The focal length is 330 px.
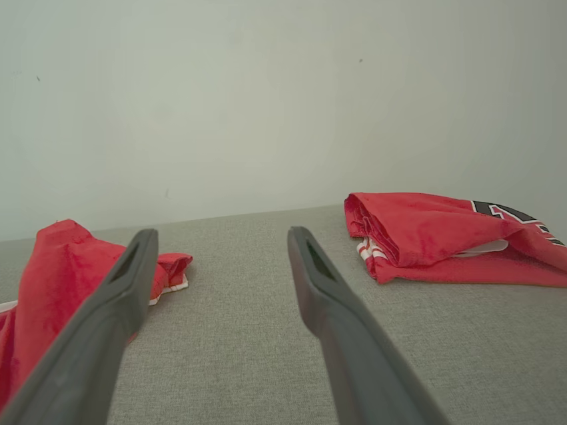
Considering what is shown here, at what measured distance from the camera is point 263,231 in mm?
439

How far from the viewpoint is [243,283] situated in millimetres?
328

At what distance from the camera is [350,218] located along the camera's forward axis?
0.439 metres

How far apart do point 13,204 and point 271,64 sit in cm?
58.7

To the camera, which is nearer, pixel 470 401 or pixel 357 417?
pixel 357 417

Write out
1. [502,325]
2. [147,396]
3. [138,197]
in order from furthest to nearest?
[138,197] > [502,325] > [147,396]

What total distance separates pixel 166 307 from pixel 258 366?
108 mm

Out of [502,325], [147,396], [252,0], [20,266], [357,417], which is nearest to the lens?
[357,417]

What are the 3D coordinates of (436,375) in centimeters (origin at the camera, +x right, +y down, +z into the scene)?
(10.6, 11.4, 23.7)

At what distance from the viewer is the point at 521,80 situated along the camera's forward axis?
0.646m

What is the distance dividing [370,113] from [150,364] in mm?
561

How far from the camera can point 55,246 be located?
276 mm

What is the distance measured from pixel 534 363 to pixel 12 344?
37.2 cm

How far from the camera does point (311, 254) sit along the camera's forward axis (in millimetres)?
102

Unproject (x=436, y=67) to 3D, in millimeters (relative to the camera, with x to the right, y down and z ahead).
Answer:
(263, -252, 621)

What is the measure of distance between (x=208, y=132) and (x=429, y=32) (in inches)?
16.23

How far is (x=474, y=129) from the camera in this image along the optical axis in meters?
0.669

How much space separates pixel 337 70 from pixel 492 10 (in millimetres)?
267

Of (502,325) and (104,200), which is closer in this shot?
(502,325)

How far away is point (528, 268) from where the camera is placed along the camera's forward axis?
336 millimetres

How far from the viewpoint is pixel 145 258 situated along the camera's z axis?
0.092m

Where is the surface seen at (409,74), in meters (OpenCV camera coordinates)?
(0.217, -0.241, 0.620)

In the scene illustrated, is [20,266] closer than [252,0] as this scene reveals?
Yes
